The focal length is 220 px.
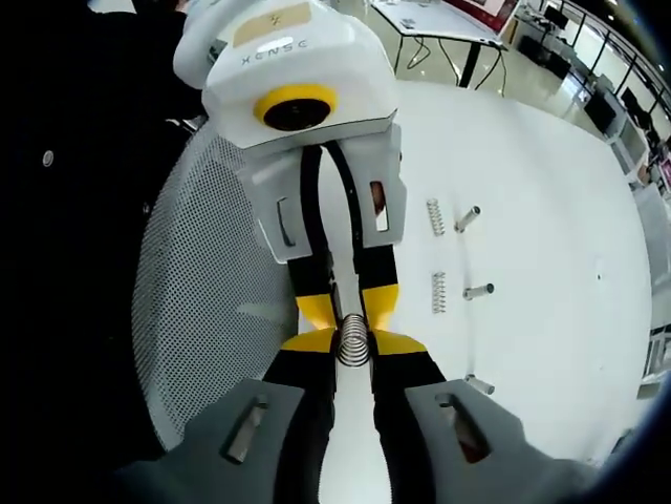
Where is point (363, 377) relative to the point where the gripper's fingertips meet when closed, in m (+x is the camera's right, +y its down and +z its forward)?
(0.018, 0.098, 0.101)

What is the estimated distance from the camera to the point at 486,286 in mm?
216

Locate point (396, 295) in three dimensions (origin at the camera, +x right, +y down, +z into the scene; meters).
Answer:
(0.030, 0.031, 0.123)

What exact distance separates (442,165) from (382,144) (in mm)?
288

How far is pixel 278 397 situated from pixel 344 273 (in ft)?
0.74

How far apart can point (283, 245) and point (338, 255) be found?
0.17 m

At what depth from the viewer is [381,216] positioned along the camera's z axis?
0.12 meters

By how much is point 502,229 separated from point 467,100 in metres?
0.35

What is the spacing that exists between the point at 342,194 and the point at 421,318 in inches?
8.03

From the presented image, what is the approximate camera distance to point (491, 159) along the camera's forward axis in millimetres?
339

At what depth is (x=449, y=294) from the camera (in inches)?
10.18

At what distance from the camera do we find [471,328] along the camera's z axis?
0.24 metres

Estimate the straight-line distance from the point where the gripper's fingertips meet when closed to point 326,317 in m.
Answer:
0.02

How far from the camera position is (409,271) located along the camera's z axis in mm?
274

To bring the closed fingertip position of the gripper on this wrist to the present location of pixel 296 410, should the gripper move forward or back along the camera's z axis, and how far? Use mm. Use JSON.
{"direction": "back", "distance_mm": 74}

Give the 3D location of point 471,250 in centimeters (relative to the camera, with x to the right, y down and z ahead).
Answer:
(17.9, 1.3, 27.8)

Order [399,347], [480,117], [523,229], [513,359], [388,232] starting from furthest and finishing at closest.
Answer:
[480,117] > [523,229] > [513,359] > [388,232] > [399,347]

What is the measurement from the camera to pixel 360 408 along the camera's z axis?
0.21 m

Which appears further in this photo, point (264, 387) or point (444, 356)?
point (444, 356)

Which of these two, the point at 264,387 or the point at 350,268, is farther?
the point at 350,268

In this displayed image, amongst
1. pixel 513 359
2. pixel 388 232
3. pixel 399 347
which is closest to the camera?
pixel 399 347

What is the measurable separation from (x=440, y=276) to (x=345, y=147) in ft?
0.75

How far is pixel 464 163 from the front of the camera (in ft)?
1.10

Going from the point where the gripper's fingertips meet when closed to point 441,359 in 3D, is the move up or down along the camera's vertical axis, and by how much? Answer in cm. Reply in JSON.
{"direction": "down", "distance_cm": 8.3}

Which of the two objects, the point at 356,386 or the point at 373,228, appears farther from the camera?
the point at 356,386

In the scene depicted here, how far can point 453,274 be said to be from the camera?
0.27 m

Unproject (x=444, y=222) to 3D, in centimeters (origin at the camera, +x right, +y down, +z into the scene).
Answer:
(14.2, -2.8, 29.7)
